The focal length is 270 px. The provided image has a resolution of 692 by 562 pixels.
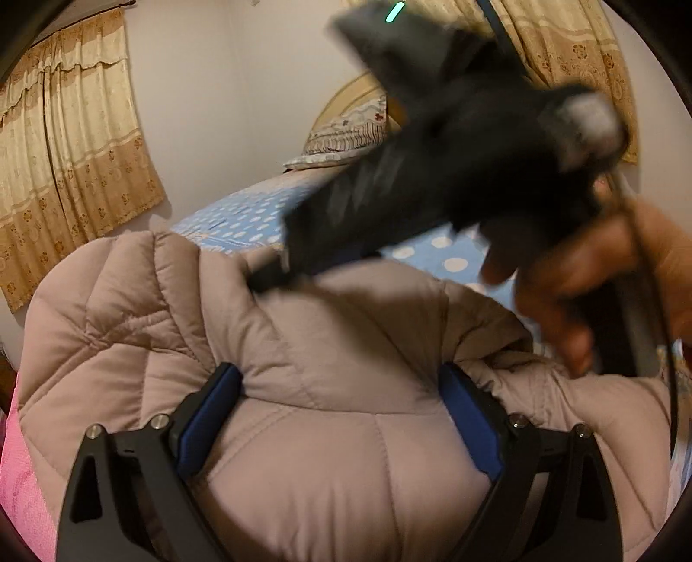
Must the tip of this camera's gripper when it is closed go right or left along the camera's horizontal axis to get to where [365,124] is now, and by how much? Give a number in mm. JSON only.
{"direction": "right", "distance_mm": 134}

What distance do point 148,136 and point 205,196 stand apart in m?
0.734

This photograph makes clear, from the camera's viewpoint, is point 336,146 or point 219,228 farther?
point 336,146

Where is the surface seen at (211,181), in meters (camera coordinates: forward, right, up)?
(1.825, -1.026, 0.934)

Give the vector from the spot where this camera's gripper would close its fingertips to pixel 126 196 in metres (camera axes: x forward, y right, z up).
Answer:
(1.218, -1.513, 0.753)

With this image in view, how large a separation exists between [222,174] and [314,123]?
92.2 cm

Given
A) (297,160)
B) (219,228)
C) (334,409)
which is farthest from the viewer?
(297,160)

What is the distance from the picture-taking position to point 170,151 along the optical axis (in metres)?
1.482

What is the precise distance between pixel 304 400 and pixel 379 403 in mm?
32

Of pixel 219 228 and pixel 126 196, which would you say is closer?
pixel 219 228

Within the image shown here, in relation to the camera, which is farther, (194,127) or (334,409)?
(194,127)

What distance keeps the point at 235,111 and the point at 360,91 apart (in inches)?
47.55

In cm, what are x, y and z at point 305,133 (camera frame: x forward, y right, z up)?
(152.1, -21.9, 109.6)

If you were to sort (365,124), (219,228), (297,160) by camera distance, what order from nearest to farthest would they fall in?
1. (219,228)
2. (365,124)
3. (297,160)

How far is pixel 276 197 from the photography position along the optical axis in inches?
34.76

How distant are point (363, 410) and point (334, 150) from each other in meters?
1.368

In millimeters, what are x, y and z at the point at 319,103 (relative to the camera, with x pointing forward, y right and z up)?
(1302, -113, 1188)

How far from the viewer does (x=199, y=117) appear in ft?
4.938

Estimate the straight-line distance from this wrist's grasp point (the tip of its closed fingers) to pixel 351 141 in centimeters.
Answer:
128.3

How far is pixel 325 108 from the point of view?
4.250 feet

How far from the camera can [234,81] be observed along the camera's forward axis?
1519 mm

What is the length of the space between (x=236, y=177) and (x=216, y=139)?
0.392 metres

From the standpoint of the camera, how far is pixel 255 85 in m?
1.504

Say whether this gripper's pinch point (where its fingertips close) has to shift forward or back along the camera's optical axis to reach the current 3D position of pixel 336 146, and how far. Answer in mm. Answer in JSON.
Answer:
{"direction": "forward", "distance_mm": 1071}

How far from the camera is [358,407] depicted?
4.13 inches

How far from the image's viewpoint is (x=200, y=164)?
1705 mm

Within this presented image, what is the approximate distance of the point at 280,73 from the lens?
130.3 cm
